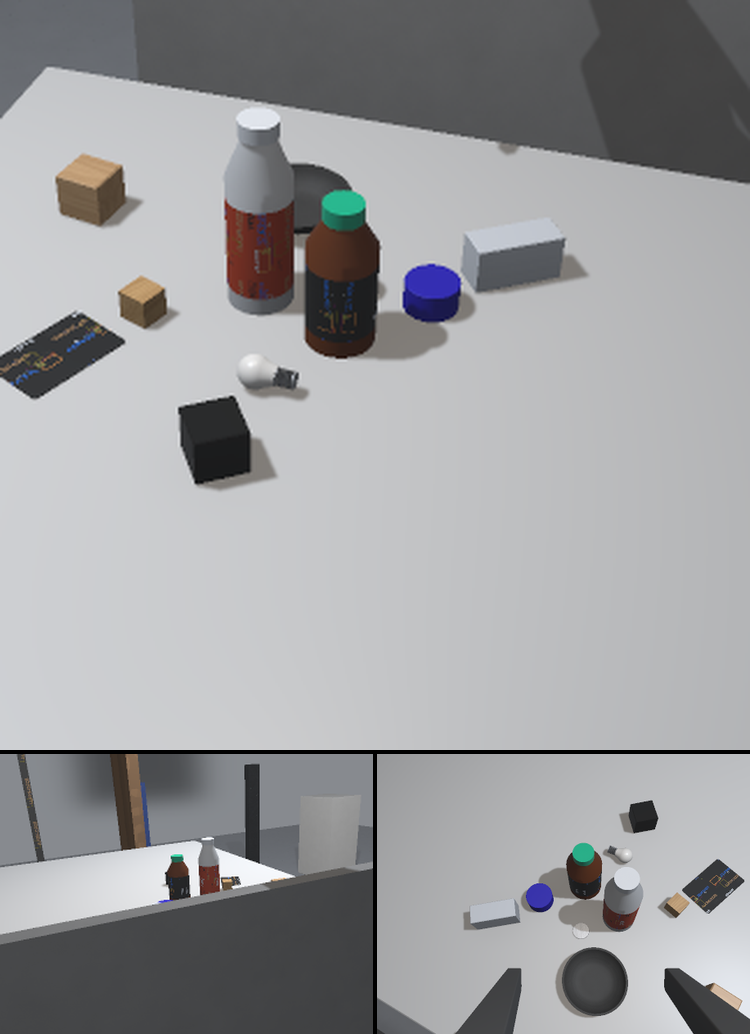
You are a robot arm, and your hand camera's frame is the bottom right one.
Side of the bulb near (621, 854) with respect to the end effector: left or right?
Right
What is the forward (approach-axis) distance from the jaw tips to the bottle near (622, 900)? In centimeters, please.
26.4 centimeters
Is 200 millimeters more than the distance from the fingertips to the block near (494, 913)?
No
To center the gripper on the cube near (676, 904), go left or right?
Right
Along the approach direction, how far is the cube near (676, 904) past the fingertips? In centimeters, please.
35.5 centimeters
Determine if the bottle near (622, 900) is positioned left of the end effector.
No
